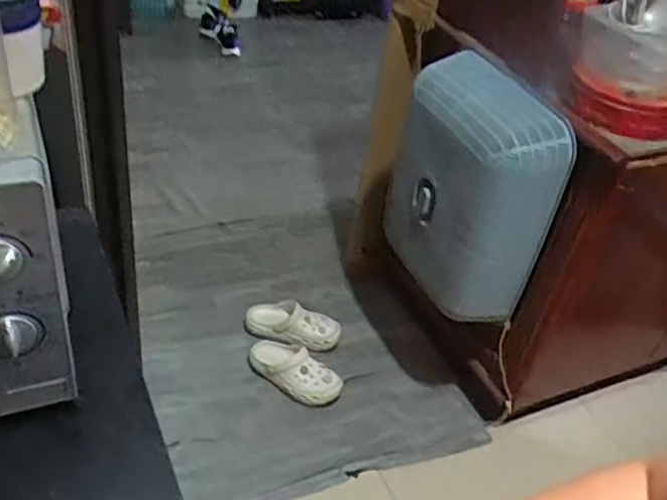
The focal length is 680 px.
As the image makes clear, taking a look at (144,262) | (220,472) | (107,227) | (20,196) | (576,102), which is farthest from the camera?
(144,262)

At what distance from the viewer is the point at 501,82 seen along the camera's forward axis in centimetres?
139.6

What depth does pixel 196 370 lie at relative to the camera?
171.4 centimetres

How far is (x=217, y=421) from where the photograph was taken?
1.58 metres

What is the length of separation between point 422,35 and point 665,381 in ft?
3.63

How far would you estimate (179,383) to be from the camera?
1683mm

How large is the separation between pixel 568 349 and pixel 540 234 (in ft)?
1.41

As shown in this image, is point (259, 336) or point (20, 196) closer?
point (20, 196)

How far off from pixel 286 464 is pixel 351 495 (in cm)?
17.1

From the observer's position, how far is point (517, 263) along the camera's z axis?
4.703 feet

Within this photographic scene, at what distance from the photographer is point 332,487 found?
4.873ft

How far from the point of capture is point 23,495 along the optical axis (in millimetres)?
559

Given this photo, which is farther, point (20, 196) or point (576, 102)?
point (576, 102)

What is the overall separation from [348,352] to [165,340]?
491 mm

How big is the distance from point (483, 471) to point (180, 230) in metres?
1.22

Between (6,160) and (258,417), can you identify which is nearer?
(6,160)

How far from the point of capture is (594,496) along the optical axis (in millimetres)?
353

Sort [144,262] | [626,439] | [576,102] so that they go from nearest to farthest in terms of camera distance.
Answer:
[576,102]
[626,439]
[144,262]

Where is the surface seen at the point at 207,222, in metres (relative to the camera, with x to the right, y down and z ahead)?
(-0.423, -0.093, 2.281)

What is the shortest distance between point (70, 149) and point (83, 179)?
0.149 feet

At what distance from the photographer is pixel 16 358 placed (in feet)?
1.79

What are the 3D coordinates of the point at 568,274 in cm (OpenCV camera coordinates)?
(53.0, 5.6, 153.6)

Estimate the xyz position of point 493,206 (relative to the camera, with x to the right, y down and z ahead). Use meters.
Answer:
(0.318, -0.087, 1.347)
